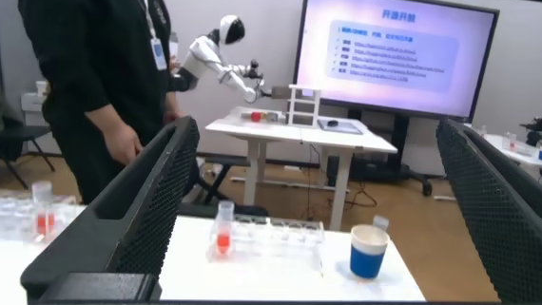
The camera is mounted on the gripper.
object width the blue-and-white cup at (x=369, y=237) (centimeters) ... 6.5
estimated depth of the blue-and-white cup at (x=369, y=237) (centimeters) ... 64.2
the blue-and-white cup at (x=369, y=237) span (centimeters) ... 10.4
